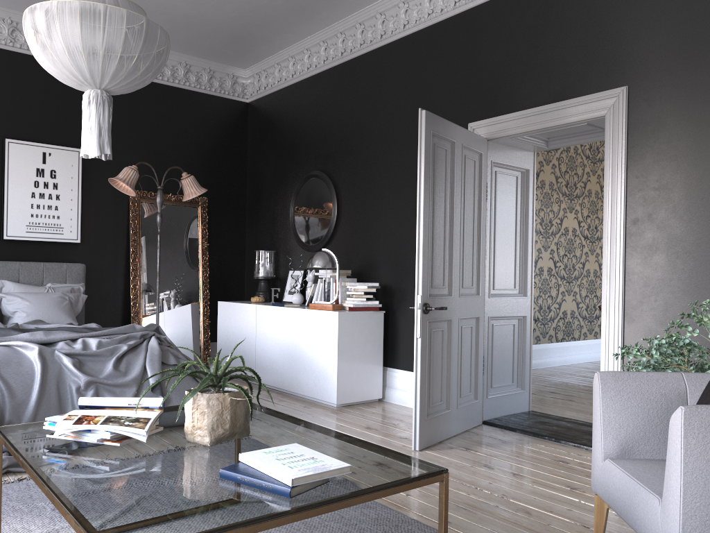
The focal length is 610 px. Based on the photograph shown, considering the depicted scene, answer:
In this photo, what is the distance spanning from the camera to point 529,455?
4.21 meters

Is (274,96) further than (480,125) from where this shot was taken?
Yes

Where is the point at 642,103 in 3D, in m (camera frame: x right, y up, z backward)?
(1.92, 1.17, -4.10)

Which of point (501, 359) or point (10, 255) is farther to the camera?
point (10, 255)

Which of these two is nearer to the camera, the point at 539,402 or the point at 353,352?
the point at 353,352

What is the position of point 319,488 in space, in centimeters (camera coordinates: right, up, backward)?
(-11, -62, -182)

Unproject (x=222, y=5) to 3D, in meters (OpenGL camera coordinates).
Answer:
(-1.33, 2.75, -6.19)

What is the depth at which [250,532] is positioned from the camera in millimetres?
1568

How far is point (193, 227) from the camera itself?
774 cm

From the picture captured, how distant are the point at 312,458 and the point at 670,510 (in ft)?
3.90

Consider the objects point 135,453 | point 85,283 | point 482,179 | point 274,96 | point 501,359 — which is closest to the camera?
point 135,453

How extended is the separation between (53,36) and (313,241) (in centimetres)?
402

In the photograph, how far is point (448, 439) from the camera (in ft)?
15.1

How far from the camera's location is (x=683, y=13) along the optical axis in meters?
3.90

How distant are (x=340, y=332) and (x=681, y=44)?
11.2ft

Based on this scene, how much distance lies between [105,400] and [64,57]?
6.49 feet

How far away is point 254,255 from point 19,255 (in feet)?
8.33

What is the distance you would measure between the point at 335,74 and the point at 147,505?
5.85 metres

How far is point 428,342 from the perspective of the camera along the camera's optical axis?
14.4 ft

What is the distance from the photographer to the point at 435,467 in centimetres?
205

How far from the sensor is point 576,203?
909 cm

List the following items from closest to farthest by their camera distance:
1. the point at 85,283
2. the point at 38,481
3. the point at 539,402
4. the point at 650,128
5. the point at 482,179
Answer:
the point at 38,481, the point at 650,128, the point at 482,179, the point at 539,402, the point at 85,283

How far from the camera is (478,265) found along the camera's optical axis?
502 cm
